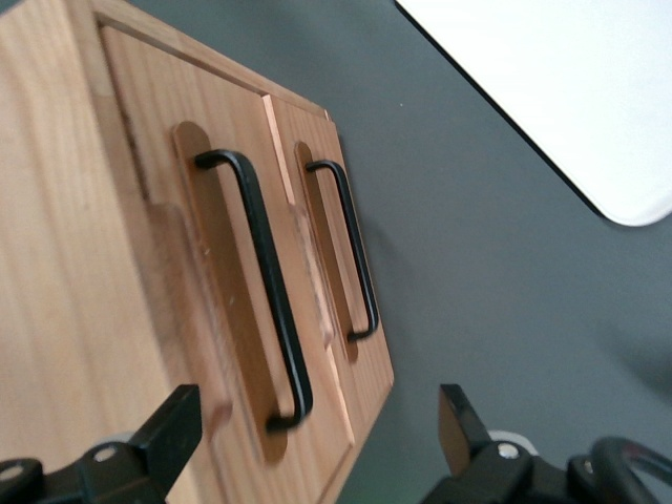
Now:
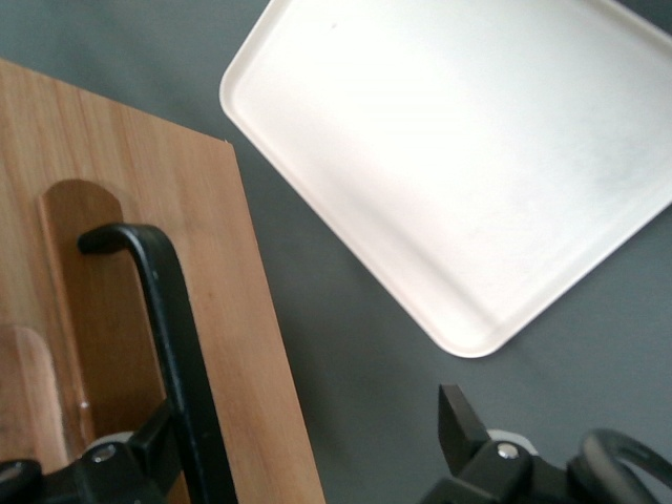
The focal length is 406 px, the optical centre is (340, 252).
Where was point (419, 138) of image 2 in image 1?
[609, 24]
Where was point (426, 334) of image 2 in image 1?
[591, 209]
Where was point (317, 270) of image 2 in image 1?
[482, 153]
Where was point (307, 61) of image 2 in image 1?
out of view
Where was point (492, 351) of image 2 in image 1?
[657, 221]
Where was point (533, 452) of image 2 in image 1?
on the gripper
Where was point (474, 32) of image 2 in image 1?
out of view
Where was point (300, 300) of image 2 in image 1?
[461, 182]
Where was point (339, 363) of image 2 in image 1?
[497, 239]
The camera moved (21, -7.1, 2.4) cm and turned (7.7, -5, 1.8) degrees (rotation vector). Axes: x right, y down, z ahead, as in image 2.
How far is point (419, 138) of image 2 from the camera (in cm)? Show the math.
Match in image 1: (609, 24)
Lens distortion: small
Without the rotation = (609, 24) rotated by (-7.7, 5, -1.8) degrees = (636, 71)
Parallax in x = 636 - 419 = 217 px
Pixels from centre = 636 - 340 = 296 px
Depth = (focal length * move right - pixels from centre * move ahead) / parallax = (406 * 21 - 296 * 2.4) / 217 = (8526 - 710.4) / 217 = 7815.6 / 217 = 36.0 cm
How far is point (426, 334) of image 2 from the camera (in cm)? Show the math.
Match in image 1: (591, 209)
Lens distortion: small
Without the rotation = (591, 209) rotated by (-7.7, 5, -1.8) degrees = (640, 254)
Parallax in x = 640 - 426 = 214 px
Pixels from centre = 640 - 340 = 300 px
Depth = (focal length * move right - pixels from centre * move ahead) / parallax = (406 * 21 - 300 * 2.4) / 214 = (8526 - 720) / 214 = 7806 / 214 = 36.5 cm
